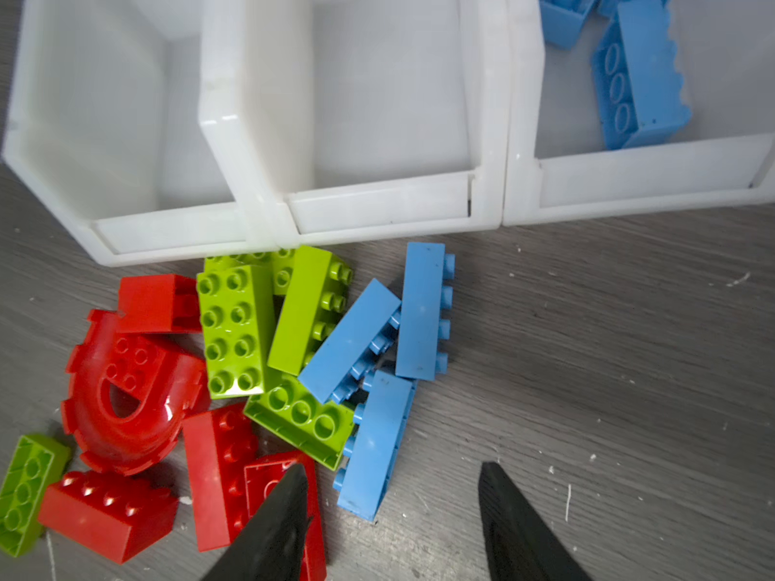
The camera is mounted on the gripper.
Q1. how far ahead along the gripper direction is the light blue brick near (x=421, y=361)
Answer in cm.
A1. ~6.6 centimeters.

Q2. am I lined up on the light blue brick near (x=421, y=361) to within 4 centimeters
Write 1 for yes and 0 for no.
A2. 1

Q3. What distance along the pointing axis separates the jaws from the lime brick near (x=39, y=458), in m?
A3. ~0.087 meters.

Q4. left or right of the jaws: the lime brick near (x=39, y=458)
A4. Left.

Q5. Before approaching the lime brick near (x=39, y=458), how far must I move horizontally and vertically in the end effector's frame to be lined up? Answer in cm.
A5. 23.4 centimeters left and 10.2 centimeters down.

